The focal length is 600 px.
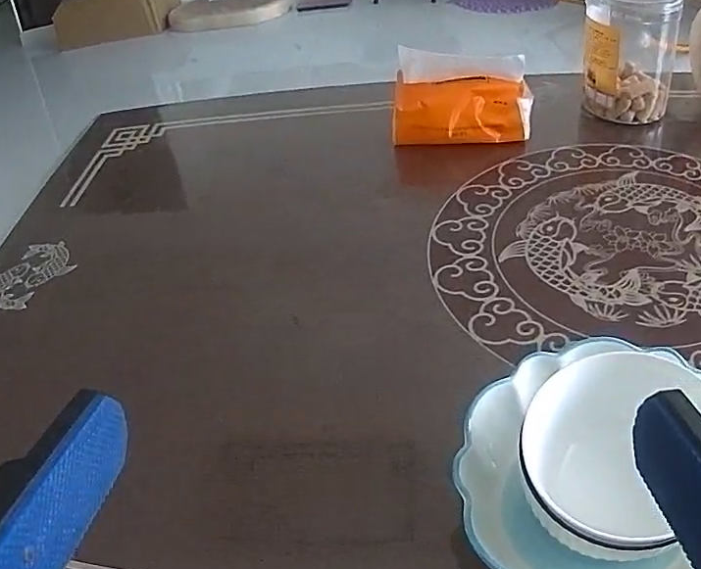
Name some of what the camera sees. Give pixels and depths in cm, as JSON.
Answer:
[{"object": "brown table", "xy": [271, 312], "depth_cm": 48.1}, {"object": "pale blue scalloped plate", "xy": [491, 513], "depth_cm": 28.5}, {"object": "orange tissue pack", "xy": [462, 112], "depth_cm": 60.9}, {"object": "white bowl", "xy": [594, 454], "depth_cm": 29.7}]

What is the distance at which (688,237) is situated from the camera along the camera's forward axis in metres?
0.480

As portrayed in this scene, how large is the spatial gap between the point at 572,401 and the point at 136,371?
1.044 feet

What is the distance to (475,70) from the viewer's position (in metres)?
0.604

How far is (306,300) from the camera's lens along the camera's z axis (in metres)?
0.489

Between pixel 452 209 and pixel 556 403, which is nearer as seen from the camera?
pixel 556 403

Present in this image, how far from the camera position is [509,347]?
16.73 inches

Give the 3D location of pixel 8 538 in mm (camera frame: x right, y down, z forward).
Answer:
(-48, 37, 70)

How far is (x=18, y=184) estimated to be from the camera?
1.857 m

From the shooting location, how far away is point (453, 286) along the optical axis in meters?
0.478

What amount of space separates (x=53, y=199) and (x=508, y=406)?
577mm

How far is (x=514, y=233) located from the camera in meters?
0.516

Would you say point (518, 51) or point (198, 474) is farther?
point (518, 51)

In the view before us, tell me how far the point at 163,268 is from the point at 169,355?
10.8cm

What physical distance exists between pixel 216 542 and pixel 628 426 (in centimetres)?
24.9

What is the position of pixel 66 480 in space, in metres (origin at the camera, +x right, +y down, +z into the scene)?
(-0.047, 0.033, 0.088)

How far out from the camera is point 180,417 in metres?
0.414

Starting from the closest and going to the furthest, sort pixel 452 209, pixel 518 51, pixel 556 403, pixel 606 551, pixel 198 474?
1. pixel 606 551
2. pixel 556 403
3. pixel 198 474
4. pixel 452 209
5. pixel 518 51
